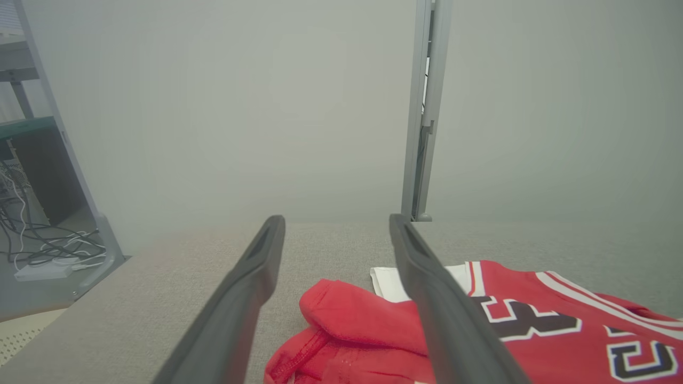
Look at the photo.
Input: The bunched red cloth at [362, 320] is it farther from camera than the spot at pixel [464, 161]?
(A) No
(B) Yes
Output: A
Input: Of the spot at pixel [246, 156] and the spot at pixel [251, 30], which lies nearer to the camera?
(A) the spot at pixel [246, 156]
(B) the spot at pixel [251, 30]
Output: B
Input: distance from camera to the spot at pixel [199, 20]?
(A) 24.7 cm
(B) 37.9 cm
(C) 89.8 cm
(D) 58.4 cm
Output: D
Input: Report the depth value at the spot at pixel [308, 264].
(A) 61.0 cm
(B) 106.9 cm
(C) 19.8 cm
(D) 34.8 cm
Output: D
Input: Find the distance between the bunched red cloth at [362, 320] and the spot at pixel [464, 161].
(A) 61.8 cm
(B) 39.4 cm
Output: A
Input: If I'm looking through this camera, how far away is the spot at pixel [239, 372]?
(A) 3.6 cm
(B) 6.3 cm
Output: B
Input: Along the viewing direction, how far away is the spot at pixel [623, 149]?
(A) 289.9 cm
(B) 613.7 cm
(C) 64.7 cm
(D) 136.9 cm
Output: C
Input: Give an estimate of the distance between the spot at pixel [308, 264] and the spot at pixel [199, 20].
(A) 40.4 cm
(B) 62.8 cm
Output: B
